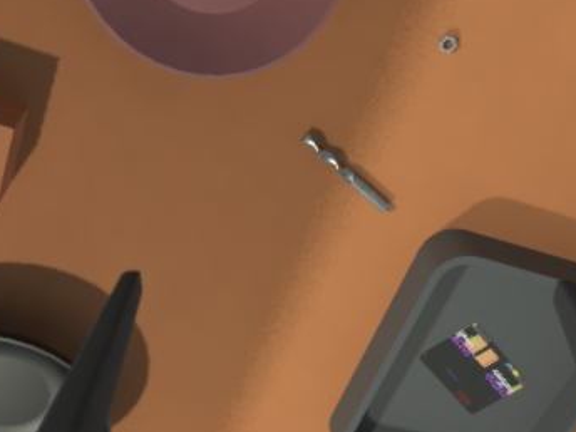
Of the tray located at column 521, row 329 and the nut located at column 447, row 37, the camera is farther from the tray.
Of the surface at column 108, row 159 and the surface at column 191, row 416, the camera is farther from the surface at column 191, row 416.
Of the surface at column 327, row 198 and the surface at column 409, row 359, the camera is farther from the surface at column 409, row 359.
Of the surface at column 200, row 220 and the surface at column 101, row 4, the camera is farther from the surface at column 200, row 220.
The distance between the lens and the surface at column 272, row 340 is 22.5 inches.
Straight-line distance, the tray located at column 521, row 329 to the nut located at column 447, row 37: 9.9 inches.
